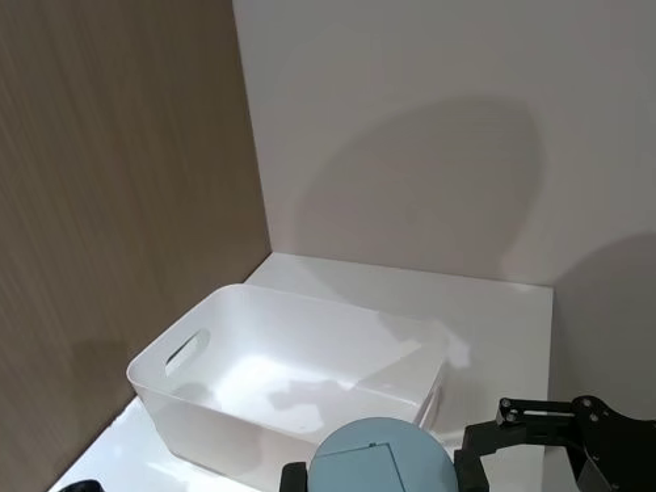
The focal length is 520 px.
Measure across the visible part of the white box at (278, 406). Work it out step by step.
Actual size ≈ 22.0 cm
Endpoints: (262, 489), (300, 297)
Size in the image = sqrt((300 - 262)^2 + (489 - 297)^2) = 196 px
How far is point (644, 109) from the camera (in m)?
0.63
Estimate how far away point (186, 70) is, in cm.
65.1
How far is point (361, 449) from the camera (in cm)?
18.4
